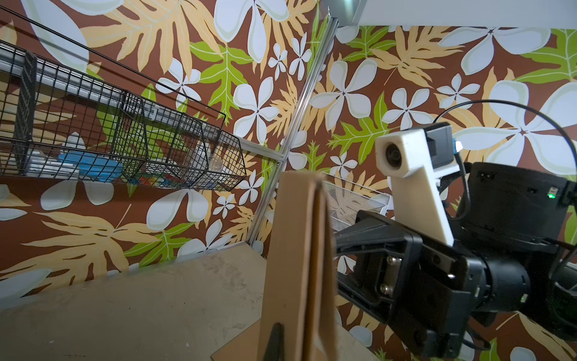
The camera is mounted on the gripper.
Measured from the camera, the farther of the surface at [315, 84] and the surface at [520, 94] is the surface at [315, 84].
For the surface at [329, 103] versus the surface at [76, 303], the deeper object is the surface at [329, 103].
Measured from the camera, the surface at [298, 294] is 8.9 cm away.
The surface at [315, 84] lies at a distance from the surface at [298, 294] of about 84.5 cm.
The surface at [331, 32] appears at a camera distance of 78.7 cm.
The surface at [509, 192] has a depth from the camera of 16.9 cm.
